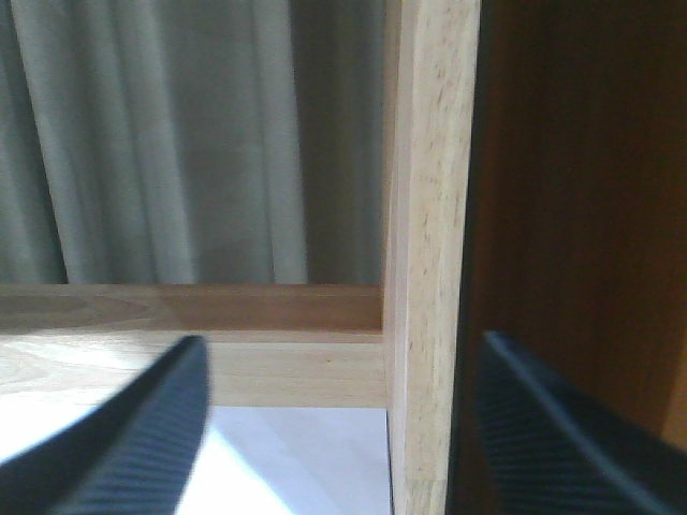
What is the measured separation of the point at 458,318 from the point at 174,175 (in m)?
0.493

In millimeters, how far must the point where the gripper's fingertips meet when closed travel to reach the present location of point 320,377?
264

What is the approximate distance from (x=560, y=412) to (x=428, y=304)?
0.065 meters

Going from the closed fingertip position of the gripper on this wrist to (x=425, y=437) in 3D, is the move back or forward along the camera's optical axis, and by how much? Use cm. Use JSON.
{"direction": "forward", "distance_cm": 4.5}

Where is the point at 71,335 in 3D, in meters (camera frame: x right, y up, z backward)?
(-0.217, -0.077, -0.431)

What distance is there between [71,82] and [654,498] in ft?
1.986

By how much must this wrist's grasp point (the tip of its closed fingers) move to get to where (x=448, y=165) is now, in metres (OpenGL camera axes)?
(0.027, 0.049, -0.014)

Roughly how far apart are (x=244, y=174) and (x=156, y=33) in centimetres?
16.3

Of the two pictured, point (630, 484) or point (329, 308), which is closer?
point (630, 484)

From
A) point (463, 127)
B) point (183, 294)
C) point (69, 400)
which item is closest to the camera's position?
point (463, 127)

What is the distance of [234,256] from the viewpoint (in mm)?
618

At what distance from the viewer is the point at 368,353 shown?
39.3 centimetres

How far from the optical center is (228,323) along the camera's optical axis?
44.2 cm

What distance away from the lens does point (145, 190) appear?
58.3 cm

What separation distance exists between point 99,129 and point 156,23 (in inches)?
4.94

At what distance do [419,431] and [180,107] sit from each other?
0.482m

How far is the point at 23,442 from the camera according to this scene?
0.327 meters

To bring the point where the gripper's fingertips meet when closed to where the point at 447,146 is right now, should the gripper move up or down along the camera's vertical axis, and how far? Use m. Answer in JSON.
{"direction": "up", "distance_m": 0.053}

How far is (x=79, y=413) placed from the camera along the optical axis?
35.0cm

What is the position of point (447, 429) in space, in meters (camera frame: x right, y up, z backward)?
(0.033, -0.059, -0.165)

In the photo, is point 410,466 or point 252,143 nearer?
point 410,466

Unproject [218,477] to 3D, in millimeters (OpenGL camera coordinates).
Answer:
(-66, -127, -286)

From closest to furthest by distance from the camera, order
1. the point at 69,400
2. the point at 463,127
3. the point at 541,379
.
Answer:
the point at 541,379 → the point at 463,127 → the point at 69,400

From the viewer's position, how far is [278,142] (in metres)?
0.565

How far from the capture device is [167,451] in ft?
0.309

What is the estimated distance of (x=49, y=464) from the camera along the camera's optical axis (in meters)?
0.069

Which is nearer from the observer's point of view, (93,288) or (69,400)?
(69,400)
